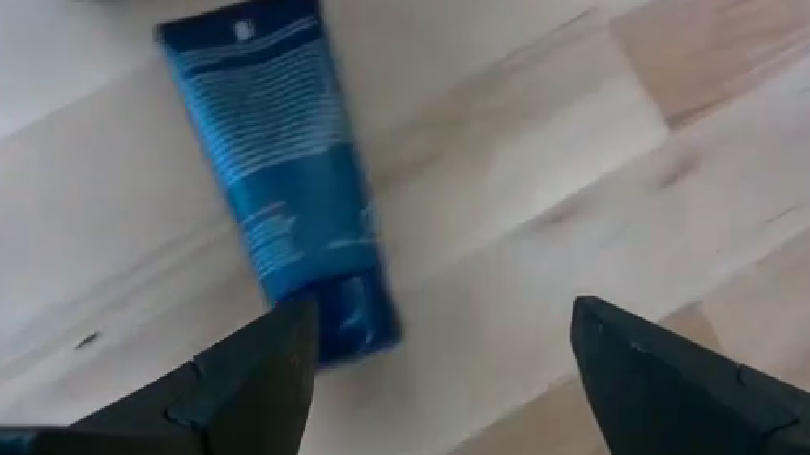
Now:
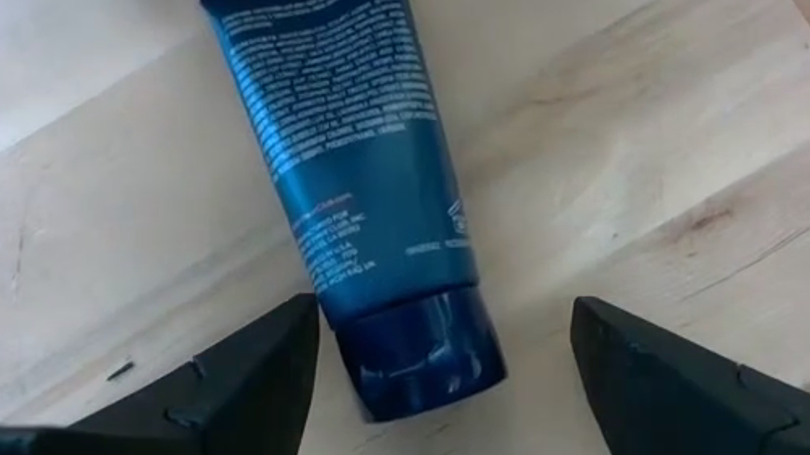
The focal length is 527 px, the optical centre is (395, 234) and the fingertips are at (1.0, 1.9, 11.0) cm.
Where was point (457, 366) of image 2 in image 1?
[364, 331]
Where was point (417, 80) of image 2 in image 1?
[336, 112]
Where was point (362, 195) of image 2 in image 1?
[293, 202]
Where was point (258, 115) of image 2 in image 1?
[209, 137]
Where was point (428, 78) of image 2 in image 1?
[345, 110]
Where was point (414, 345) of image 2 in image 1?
[334, 313]
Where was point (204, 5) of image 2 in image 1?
[162, 42]
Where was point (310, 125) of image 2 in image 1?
[251, 147]
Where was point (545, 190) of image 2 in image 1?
[437, 195]
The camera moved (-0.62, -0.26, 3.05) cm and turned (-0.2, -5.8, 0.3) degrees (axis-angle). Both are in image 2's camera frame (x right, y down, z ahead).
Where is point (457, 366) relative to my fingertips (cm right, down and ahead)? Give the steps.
Match in image 1: (364, 331)
Lens distortion: small
Corrected for the turn = (364, 331) rotated by (0.2, 5.8, -0.3) degrees = (418, 329)
Parallax in x = 418 - 457 = -39 px
Pixels from centre = 418 - 395 = 23 px
Depth = (focal length · move right - pixels from centre · move ahead) / parallax = (527 · (-0.62) - 23 · 3.05) / (-39) = (-326.74 - 70.15) / (-39) = -396.89 / (-39) = 10.2 cm
Right of the camera = (x - centre x) · depth / focal length = (457 - 395) · 10.2 / 527 = 1.2 cm
Down from the camera = (y - centre y) · depth / focal length = (366 - 234) · 10.2 / 527 = 2.6 cm
From the fingertips = (right, down, depth) - fingertips = (1.2, 2.6, 10.2) - (1.0, 1.9, 11.0) = (0.2, 0.7, -0.8) cm
If I closed now, would that point be between the fingertips? yes
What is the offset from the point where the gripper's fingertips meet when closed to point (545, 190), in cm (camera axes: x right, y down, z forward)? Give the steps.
Match in image 1: (437, 195)
Lens distortion: small
Corrected for the turn = (437, 195) rotated by (0.2, 5.8, -0.3) degrees = (491, 192)
Parallax in x = 491 - 545 = -54 px
Pixels from centre = 491 - 395 = 96 px
Depth = (focal length · move right - pixels from centre · move ahead) / parallax = (527 · (-0.62) - 96 · 3.05) / (-54) = (-326.74 - 292.8) / (-54) = -619.54 / (-54) = 11.5 cm
Right of the camera = (x - centre x) · depth / focal length = (545 - 395) · 11.5 / 527 = 3.3 cm
Down from the camera = (y - centre y) · depth / focal length = (190 - 234) · 11.5 / 527 = -1.0 cm
From the fingertips = (right, down, depth) - fingertips = (3.3, -1.0, 11.5) - (1.0, 1.9, 11.0) = (2.3, -2.9, 0.5) cm
If I closed now, would that point be between the fingertips? no
